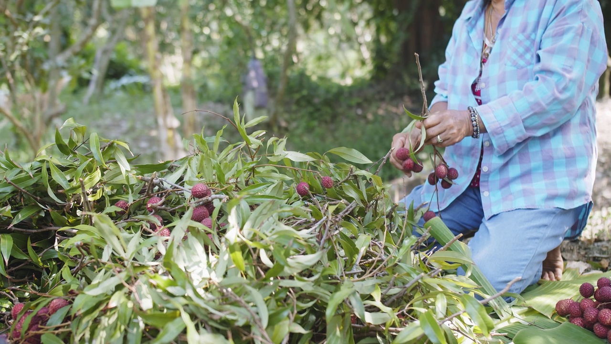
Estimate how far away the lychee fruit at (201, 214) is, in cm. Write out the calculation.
Opposite edges: (192, 215), (209, 215)
True size ~ 4.0 cm
Apparent size = 209 - 192 = 17 px
Focal length ~ 460 px
Depth = focal length * true size / apparent size = 460 * 4.0 / 17 = 108.2 cm
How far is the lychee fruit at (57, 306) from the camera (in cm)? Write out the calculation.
Opposite edges: (49, 312), (68, 301)
True size ~ 4.4 cm
Apparent size = sqrt((68 - 49)**2 + (312 - 301)**2) = 22 px
Depth = focal length * true size / apparent size = 460 * 4.4 / 22 = 92.0 cm
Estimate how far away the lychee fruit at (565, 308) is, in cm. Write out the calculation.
Opposite edges: (556, 303), (574, 303)
True size ~ 4.9 cm
Apparent size = 574 - 556 = 18 px
Depth = focal length * true size / apparent size = 460 * 4.9 / 18 = 125.2 cm
